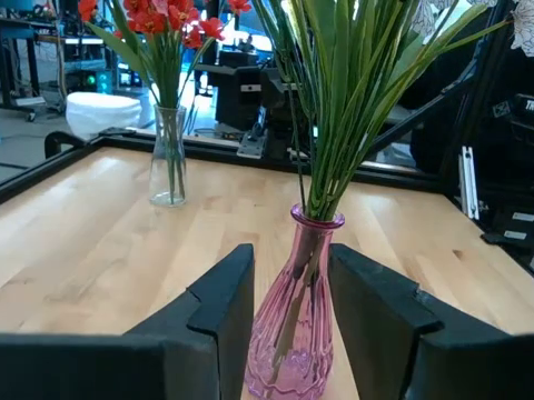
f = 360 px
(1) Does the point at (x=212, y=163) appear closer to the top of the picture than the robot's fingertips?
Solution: yes
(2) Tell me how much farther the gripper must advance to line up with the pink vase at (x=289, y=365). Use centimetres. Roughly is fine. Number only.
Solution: 10
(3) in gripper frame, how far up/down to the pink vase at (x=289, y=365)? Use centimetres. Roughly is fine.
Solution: down: 14
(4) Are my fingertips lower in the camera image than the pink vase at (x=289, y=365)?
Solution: no
